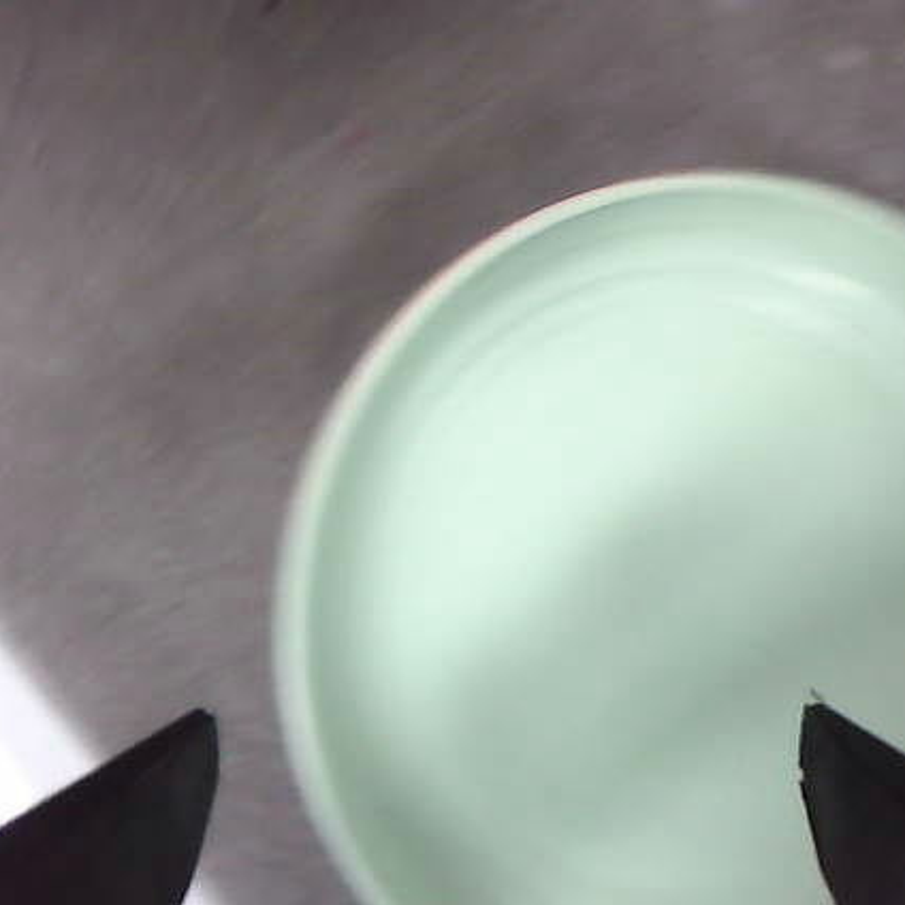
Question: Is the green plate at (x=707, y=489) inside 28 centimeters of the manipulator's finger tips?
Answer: yep

